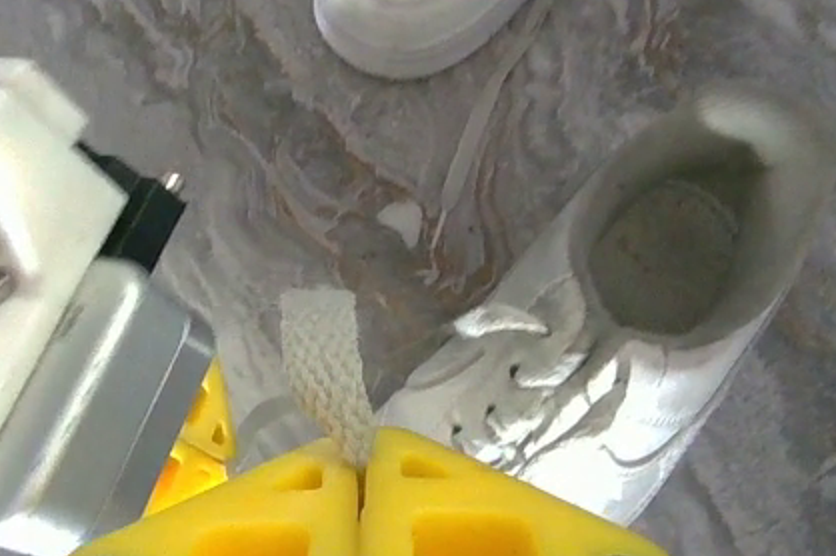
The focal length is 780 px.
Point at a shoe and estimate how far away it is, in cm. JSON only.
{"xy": [585, 377], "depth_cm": 21.1}
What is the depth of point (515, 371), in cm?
22.2
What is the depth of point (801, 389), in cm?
30.9
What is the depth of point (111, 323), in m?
0.114
